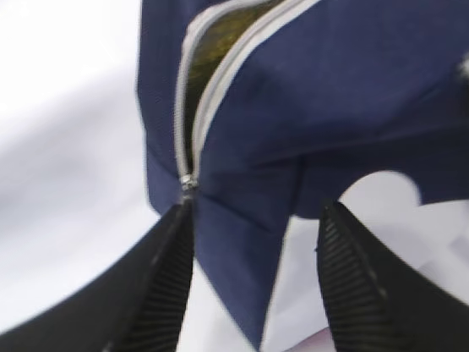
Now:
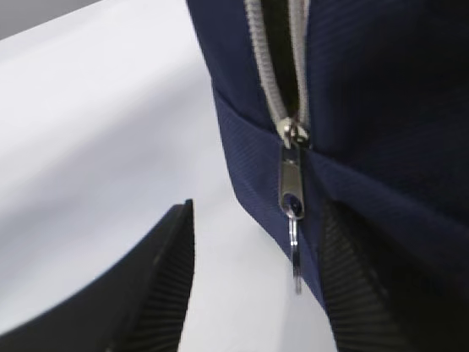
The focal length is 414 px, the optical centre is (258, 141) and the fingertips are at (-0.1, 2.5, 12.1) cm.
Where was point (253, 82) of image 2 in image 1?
[172, 151]
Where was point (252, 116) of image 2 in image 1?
[168, 168]
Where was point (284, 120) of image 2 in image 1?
[186, 175]
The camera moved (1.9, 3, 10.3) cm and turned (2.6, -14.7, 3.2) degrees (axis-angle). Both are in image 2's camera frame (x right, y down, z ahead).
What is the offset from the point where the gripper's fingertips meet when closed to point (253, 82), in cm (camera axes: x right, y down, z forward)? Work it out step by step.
In image 1: (172, 151)
Lens distortion: small
Corrected for the turn = (172, 151) rotated by (-2.6, 14.7, -3.2) degrees = (281, 171)
Disparity in y = 171 - 82 = 89 px
Pixels from centre = 171 - 141 = 30 px
Depth = (focal length * move down - pixels from centre * move ahead) / disparity = (414 * 3 - 30 * 10.3) / 89 = (1242 - 309) / 89 = 933 / 89 = 10.5 cm
Right of the camera = (x - centre x) * depth / focal length = (253 - 258) * 10.5 / 414 = -0.1 cm
Down from the camera = (y - centre y) * depth / focal length = (82 - 141) * 10.5 / 414 = -1.5 cm
From the fingertips = (right, down, depth) - fingertips = (-0.1, -1.5, 10.5) - (-0.1, 2.5, 12.1) = (0.0, -4.0, -1.6) cm
If I closed now, would that point be between the fingertips? no
